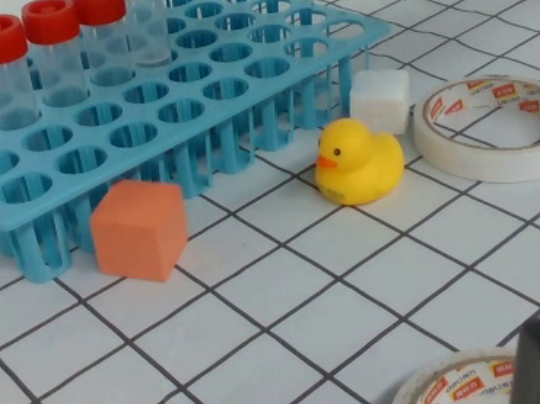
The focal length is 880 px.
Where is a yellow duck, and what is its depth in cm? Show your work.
Pixel: (359, 168)
Endpoints: (317, 161), (403, 161)
Span in pixels = 403 − 317 = 86 px
True span ≈ 4.8 cm
Distance from the camera = focal length × true span ÷ span in pixels = 880 × 4.8 ÷ 86 = 49.1 cm
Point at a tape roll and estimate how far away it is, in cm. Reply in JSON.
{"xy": [501, 165], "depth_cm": 48.4}
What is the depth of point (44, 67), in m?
0.492
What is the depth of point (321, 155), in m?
0.481
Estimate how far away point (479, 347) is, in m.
0.365
